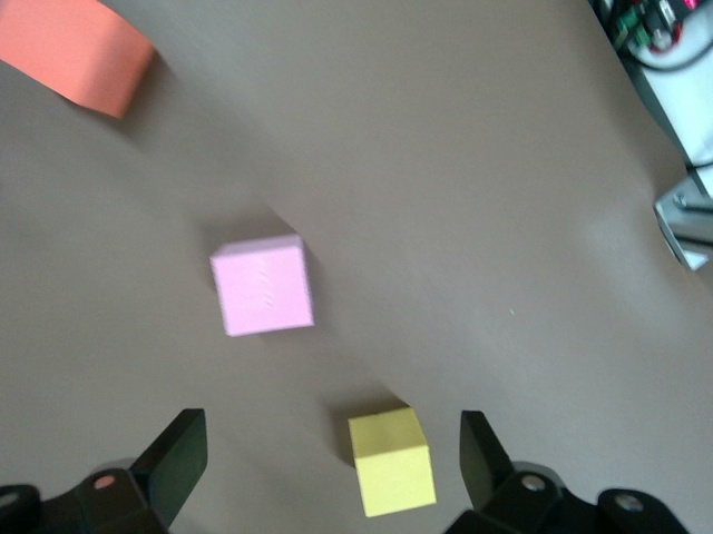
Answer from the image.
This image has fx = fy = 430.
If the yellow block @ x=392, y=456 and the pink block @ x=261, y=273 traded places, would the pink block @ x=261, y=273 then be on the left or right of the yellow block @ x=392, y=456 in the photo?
Right

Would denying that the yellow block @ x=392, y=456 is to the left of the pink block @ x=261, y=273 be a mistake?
No

